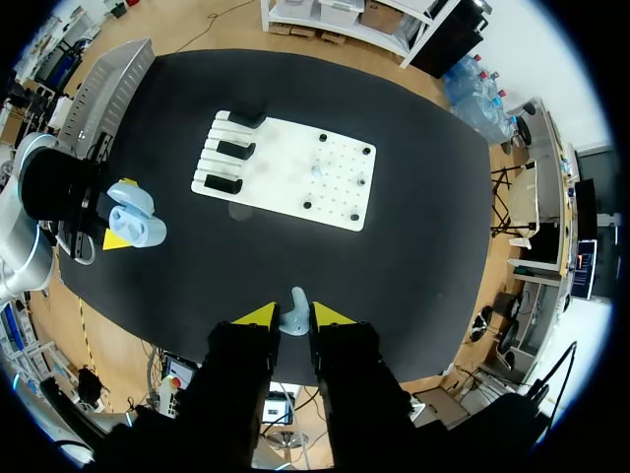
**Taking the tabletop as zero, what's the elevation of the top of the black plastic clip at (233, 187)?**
It reaches 0.034m.

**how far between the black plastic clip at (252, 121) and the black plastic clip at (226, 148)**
I get 0.059m.

